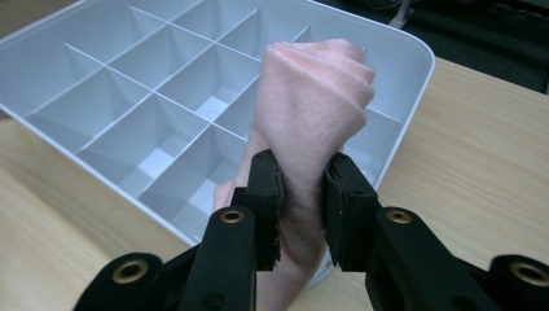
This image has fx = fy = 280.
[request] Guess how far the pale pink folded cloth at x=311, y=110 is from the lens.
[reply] Approximately 3.2 in
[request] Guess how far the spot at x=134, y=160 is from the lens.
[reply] Approximately 9.8 in
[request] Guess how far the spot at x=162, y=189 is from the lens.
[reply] Approximately 7.9 in
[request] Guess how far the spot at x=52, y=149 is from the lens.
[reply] Approximately 10.6 in
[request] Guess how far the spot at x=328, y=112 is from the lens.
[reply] Approximately 3.1 in
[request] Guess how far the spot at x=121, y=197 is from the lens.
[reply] Approximately 9.5 in
